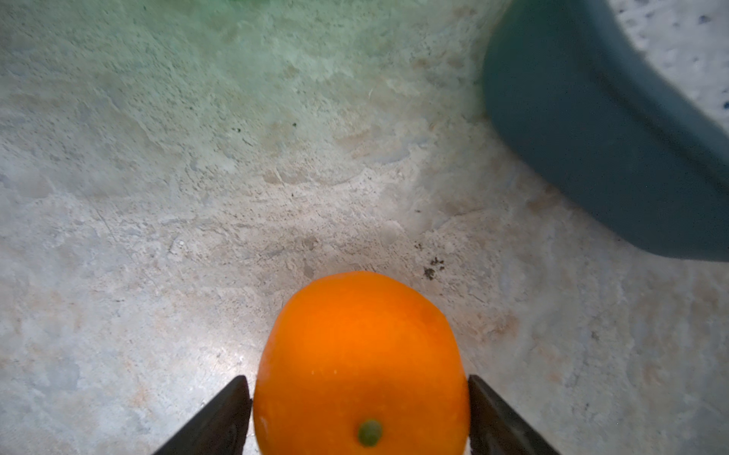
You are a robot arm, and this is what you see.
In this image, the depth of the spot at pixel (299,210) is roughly 13cm.
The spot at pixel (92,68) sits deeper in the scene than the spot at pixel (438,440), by 6cm.
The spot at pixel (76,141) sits 13cm from the camera.
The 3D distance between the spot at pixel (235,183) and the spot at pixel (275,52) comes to 7cm.
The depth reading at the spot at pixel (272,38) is 13cm.
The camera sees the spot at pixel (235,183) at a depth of 13cm.
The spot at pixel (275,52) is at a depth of 13cm.
